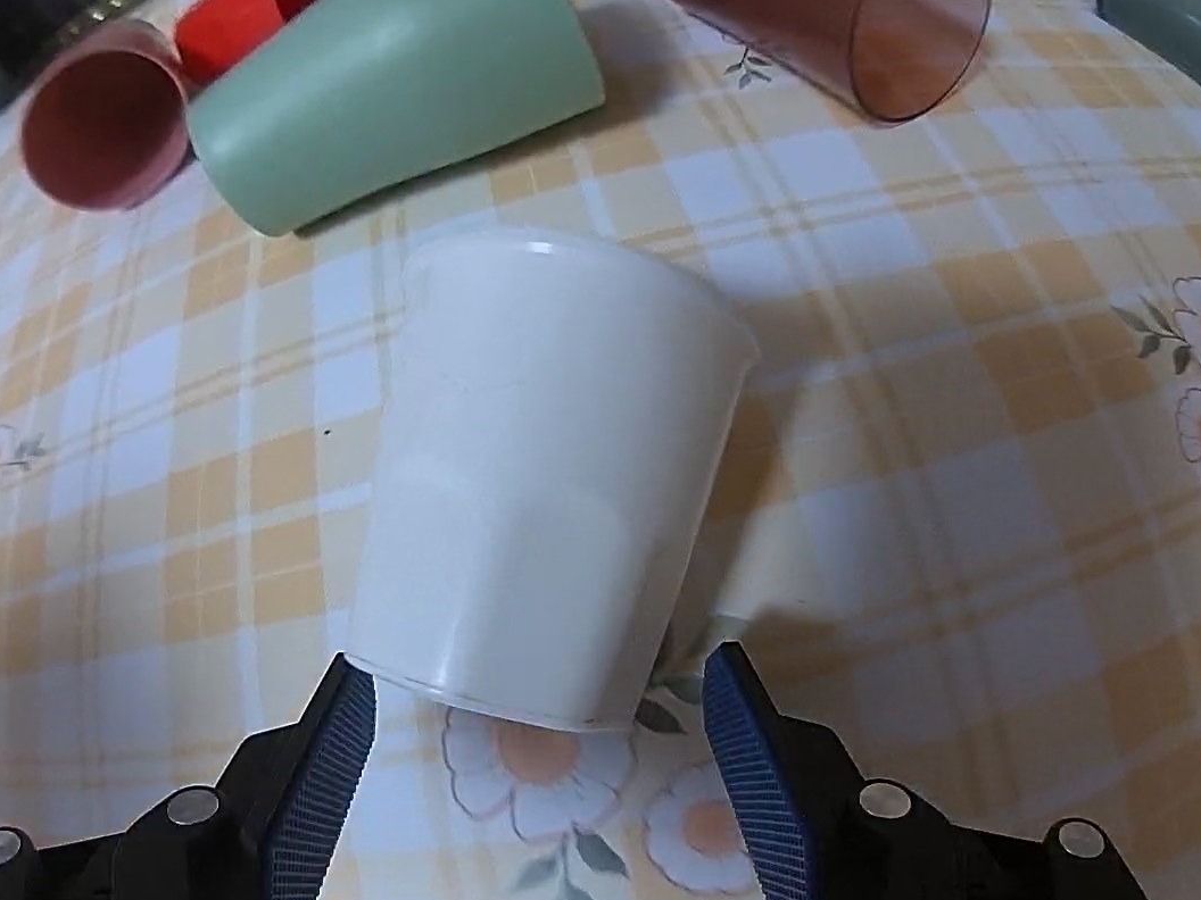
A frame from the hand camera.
Query: First claim: the smooth white cup at (544, 472) is nearer the camera than the matte green cup at (396, 75). Second claim: the matte green cup at (396, 75) is nearer the camera than the smooth white cup at (544, 472). Which is false, the second claim or the first claim?
Result: The second claim
Query: Sorting objects by depth in ascending order, with depth measured from the camera, which comes last, the smooth white cup at (544, 472) or the matte green cup at (396, 75)?
Result: The matte green cup
Query: To tow the matte green cup at (396, 75) toward the nearer side edge of the picture, do you pull it right?
Result: No
